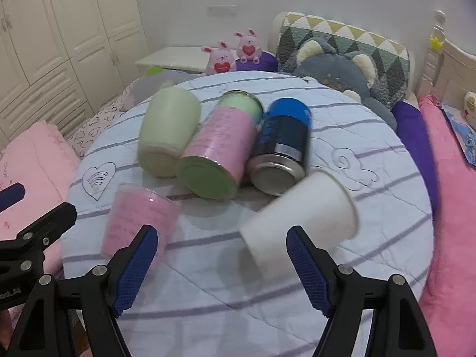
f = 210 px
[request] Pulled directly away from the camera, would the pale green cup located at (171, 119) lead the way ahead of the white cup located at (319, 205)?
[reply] yes
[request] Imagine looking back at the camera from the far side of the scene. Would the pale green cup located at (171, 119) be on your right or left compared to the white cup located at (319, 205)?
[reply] right
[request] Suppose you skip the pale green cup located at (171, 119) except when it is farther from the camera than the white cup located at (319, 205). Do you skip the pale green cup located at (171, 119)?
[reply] no
